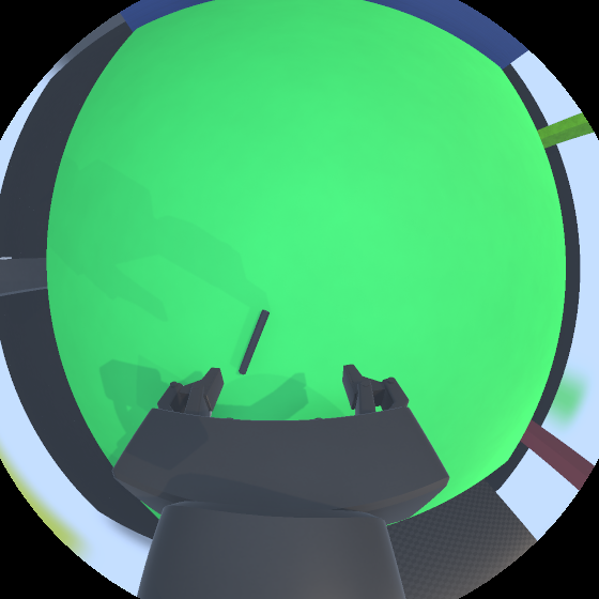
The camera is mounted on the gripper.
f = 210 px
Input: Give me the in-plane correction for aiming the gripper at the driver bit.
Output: Shift 0.8 inches to the left and 0.4 inches up.
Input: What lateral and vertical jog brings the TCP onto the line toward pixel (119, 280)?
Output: Just 5.8 inches to the left and 2.2 inches up.
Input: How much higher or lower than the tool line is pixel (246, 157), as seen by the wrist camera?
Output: Nudge it 5.8 inches up.
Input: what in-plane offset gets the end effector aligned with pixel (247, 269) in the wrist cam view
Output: About 0.9 inches to the left and 2.4 inches up.
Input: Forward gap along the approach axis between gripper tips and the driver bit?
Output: 1.1 inches ahead.
